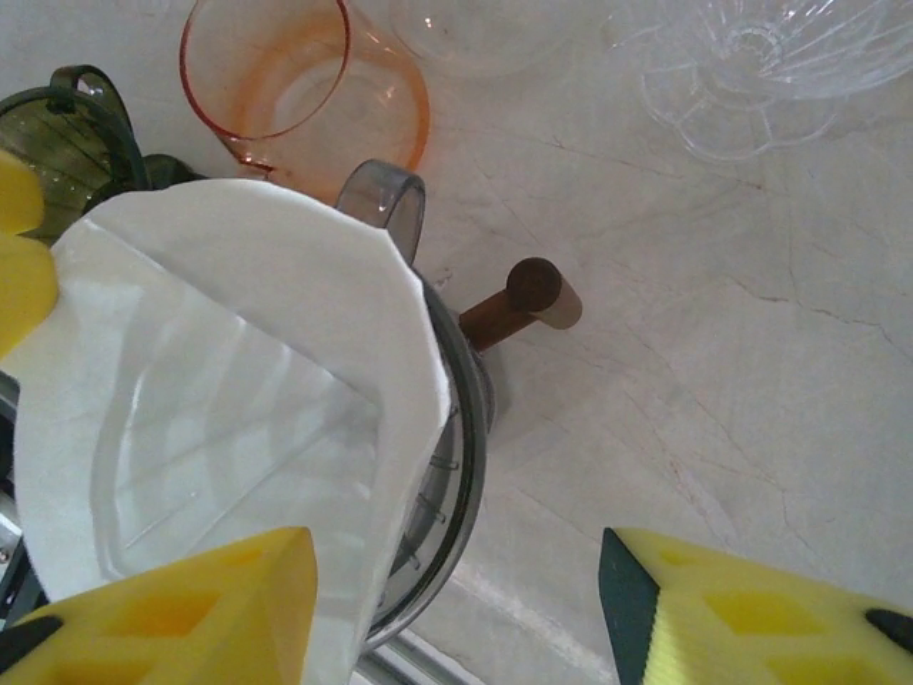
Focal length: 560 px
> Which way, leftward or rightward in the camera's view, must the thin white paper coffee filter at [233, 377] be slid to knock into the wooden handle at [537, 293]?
Rightward
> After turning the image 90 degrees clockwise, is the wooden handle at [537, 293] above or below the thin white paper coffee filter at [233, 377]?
Below
